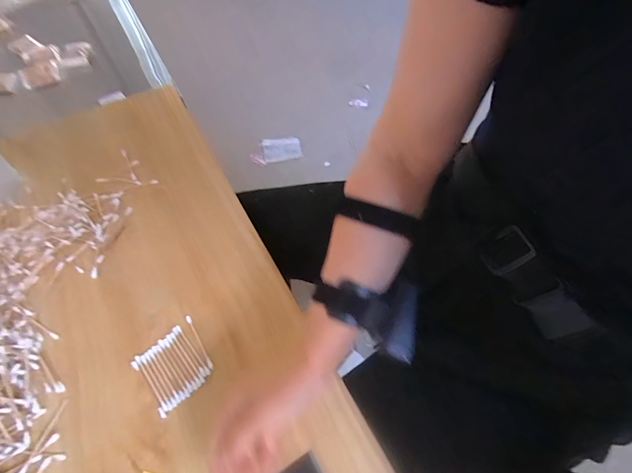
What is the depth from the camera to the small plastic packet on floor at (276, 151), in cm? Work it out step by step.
Edges: (250, 155), (300, 145)
Actual size across the line of sight ≈ 20.3 cm
Size in the image = √((300 - 250)² + (155 - 145)²) = 51 px
Focal length ≈ 320 px
Distance from the camera = focal length × actual size / size in the image = 320 × 20.3 / 51 = 127.4 cm
